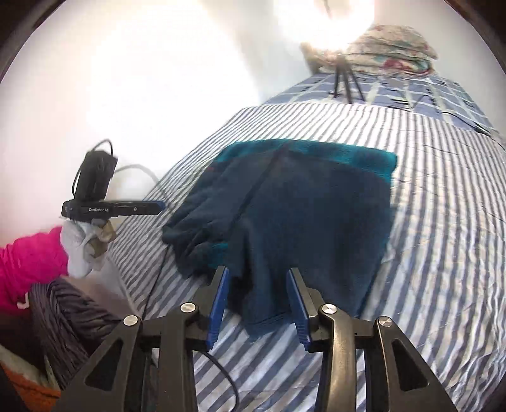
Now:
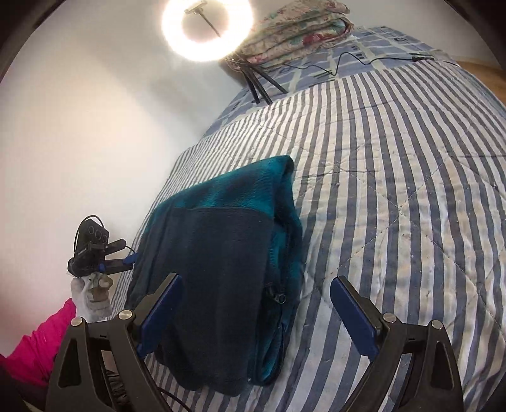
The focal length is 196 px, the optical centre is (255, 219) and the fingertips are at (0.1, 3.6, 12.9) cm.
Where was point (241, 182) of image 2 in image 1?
[370, 157]
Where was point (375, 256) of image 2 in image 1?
[434, 248]
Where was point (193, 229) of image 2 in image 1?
[323, 175]
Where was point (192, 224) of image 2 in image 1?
[321, 170]
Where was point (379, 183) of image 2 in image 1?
[440, 204]
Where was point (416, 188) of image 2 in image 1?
[461, 218]
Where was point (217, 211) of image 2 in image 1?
[355, 169]
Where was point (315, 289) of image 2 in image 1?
[395, 258]
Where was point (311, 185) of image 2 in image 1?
[394, 185]
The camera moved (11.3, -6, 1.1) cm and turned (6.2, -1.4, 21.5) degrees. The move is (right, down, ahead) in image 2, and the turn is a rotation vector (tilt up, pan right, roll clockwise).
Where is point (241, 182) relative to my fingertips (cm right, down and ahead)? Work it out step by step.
In image 1: (370, 157)
Lens distortion: too large to triangulate
Depth by eye ≈ 20.2 cm
Right of the camera = (x − centre x) × depth ÷ focal length = (241 − 255) × 20.2 ÷ 196 = -1.4 cm
Down from the camera = (y − centre y) × depth ÷ focal length = (182 − 219) × 20.2 ÷ 196 = -3.8 cm
From the fingertips = (right, down, depth) − fingertips = (-1.4, -3.8, 20.2) − (0.1, 3.6, 12.9) = (-1.5, -7.4, 7.3) cm
Would the fingertips close on that exact spot? no
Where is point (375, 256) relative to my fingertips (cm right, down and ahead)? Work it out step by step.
In image 1: (434, 248)
Lens distortion: too large to triangulate
Depth by eye ≈ 16.7 cm
Right of the camera ≈ 12.1 cm
Down from the camera ≈ 3.7 cm
From the fingertips = (right, down, depth) − fingertips = (12.1, 3.7, 16.7) − (0.1, 3.6, 12.9) = (12.0, 0.1, 3.8) cm
Would the fingertips close on that exact spot? no
